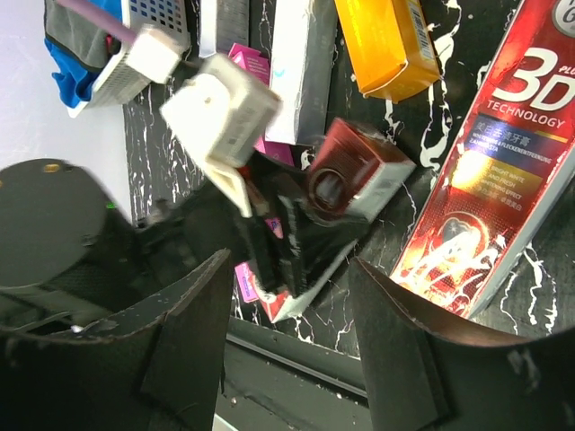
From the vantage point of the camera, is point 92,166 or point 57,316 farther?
point 92,166

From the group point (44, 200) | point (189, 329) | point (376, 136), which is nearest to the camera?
point (189, 329)

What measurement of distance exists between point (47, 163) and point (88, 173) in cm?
1.7

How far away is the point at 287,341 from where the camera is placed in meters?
0.410

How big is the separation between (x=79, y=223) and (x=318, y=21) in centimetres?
25.7

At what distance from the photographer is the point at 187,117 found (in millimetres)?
166

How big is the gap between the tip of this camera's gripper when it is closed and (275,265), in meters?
0.093

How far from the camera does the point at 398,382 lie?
0.264 ft

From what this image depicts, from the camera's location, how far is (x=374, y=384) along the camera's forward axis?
104 millimetres

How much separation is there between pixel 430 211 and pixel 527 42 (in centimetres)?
10.3

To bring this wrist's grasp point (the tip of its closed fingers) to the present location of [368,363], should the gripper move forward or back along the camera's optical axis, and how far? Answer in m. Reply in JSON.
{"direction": "back", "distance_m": 0.039}

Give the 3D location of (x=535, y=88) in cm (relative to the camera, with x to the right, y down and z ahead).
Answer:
(12.6, -6.8, 17.9)

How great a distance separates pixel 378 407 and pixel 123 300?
0.140 meters

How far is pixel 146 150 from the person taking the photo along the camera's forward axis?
0.661 meters

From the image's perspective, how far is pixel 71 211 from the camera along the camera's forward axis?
139 mm

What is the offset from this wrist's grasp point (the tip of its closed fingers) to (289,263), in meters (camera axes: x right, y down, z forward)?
(0.001, 0.009, 0.078)

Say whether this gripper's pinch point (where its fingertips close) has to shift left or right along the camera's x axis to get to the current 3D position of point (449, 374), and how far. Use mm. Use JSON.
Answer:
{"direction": "right", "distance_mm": 26}

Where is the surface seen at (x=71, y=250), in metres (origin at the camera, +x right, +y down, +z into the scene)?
(-0.085, 0.012, 0.134)

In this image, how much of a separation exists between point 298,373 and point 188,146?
31.3 cm

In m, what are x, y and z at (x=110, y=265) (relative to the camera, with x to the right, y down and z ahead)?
(-0.080, 0.020, 0.155)

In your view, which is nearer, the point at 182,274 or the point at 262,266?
the point at 182,274

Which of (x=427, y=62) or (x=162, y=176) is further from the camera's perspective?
(x=162, y=176)

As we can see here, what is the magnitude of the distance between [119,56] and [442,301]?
0.458 metres

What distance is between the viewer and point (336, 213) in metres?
0.262

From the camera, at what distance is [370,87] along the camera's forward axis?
241mm

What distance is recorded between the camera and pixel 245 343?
47.8 centimetres

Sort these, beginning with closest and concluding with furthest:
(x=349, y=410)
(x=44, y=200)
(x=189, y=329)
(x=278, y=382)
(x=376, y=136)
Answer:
(x=189, y=329)
(x=44, y=200)
(x=376, y=136)
(x=349, y=410)
(x=278, y=382)
